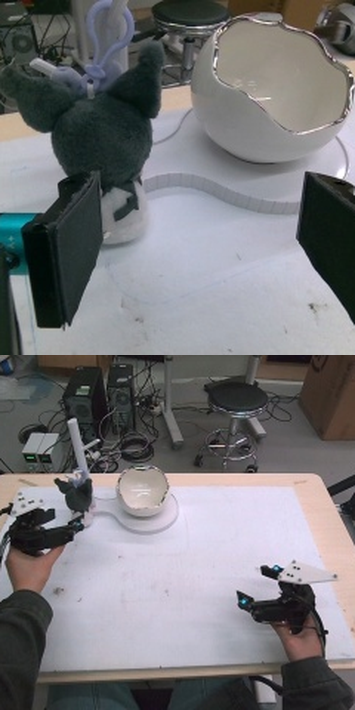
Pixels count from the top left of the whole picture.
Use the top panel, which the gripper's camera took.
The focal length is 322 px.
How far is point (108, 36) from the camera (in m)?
0.19
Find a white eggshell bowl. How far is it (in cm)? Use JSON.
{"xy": [271, 92], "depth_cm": 31.8}
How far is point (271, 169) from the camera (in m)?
0.29
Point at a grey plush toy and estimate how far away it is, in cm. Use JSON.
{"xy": [96, 136], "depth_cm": 18.3}
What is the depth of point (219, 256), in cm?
23.4
